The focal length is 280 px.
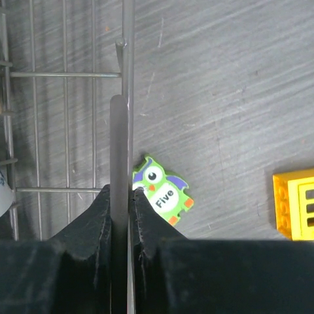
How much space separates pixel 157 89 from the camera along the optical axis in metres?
0.291

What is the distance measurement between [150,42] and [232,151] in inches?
5.51

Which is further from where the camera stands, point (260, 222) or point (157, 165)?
point (260, 222)

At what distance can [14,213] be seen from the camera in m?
0.296

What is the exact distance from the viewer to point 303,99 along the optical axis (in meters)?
0.306

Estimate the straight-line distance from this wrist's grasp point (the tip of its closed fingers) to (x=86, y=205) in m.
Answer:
0.170

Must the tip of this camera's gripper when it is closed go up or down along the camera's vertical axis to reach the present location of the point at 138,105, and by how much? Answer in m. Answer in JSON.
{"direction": "up", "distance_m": 0.073}

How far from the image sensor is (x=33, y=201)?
0.297 m

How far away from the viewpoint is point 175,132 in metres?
0.300

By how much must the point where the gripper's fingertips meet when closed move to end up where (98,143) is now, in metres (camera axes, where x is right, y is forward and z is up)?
(-0.043, 0.146, 0.034)

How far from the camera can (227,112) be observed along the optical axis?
0.989 ft

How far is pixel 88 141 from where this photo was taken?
0.293m

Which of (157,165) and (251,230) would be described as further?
(251,230)

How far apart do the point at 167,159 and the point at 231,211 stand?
9.2 centimetres

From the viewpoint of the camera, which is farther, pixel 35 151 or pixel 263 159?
pixel 263 159

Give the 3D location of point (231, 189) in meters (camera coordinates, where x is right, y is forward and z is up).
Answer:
(0.079, 0.315, -0.035)

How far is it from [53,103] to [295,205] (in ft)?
0.857

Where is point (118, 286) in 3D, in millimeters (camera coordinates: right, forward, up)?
(-14, 100, -47)

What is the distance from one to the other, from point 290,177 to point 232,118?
0.083 m

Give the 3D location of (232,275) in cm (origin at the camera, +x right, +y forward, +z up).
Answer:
(0.8, 3.3, -1.3)

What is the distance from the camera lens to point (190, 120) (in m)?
0.299

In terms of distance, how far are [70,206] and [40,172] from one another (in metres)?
0.049

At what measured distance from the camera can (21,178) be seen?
0.962 feet

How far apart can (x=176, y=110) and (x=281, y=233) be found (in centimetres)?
18.0

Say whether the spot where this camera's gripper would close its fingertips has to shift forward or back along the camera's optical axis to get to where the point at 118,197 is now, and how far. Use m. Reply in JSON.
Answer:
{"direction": "back", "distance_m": 0.043}
